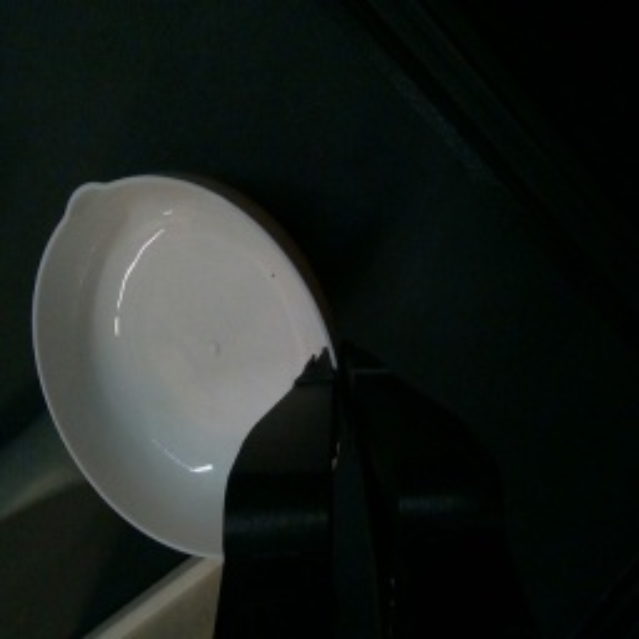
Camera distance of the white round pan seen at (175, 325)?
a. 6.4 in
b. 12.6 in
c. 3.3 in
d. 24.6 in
a
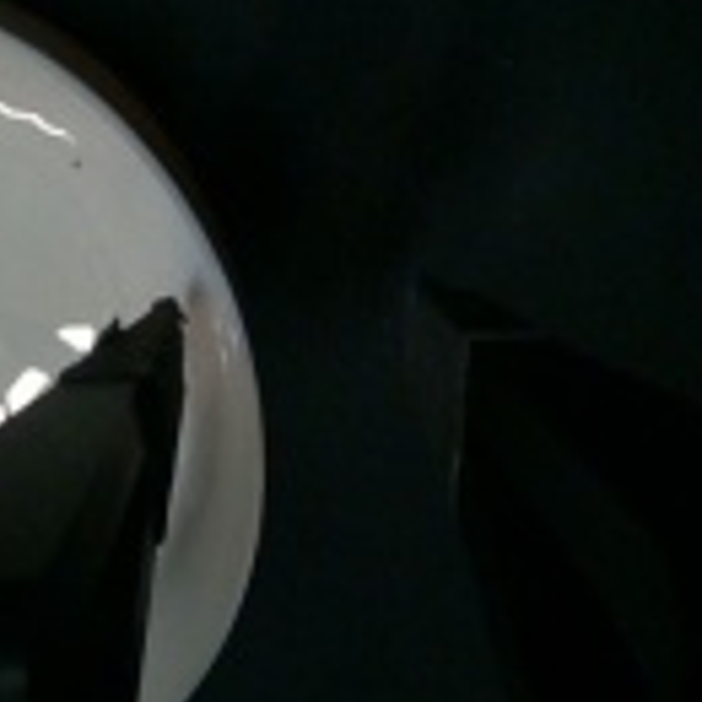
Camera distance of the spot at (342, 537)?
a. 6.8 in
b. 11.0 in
a
